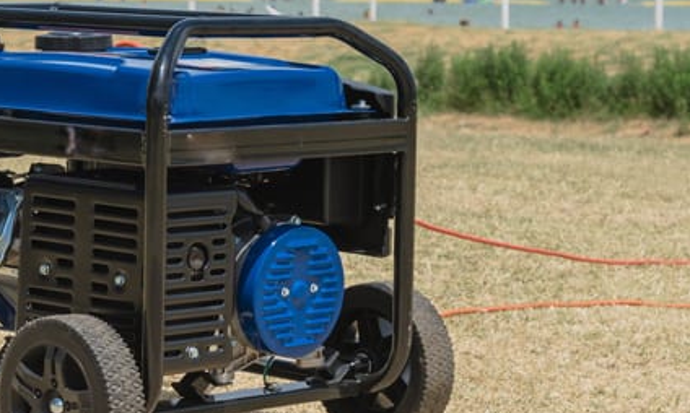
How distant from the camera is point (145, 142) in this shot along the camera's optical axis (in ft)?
18.2

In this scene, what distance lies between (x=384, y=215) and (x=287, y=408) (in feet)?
3.36

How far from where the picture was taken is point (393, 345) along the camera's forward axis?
6328 mm

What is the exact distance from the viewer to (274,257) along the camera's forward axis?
6.00 metres

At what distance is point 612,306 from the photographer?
9.21 meters

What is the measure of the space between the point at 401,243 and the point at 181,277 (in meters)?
0.78

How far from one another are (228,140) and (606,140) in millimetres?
12484

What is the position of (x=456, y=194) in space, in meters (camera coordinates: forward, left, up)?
(12.87, -0.71, 0.08)

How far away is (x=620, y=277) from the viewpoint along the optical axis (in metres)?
10.1

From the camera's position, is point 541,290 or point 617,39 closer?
point 541,290

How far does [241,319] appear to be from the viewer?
6026 mm

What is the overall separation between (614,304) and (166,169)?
13.1 feet

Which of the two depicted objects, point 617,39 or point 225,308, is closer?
point 225,308

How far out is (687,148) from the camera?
56.7 ft

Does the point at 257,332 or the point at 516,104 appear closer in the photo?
the point at 257,332

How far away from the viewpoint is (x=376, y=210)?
6419 mm

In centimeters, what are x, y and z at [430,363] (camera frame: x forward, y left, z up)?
(642, -27, -50)

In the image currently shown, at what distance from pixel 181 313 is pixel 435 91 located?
581 inches

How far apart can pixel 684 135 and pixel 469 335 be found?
1026 centimetres

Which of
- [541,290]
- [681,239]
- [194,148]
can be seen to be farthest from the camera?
[681,239]

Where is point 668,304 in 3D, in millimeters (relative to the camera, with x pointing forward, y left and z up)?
(9275, -1477, -449)

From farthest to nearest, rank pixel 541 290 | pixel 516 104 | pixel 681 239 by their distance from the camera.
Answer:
pixel 516 104 > pixel 681 239 > pixel 541 290

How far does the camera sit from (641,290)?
9724mm
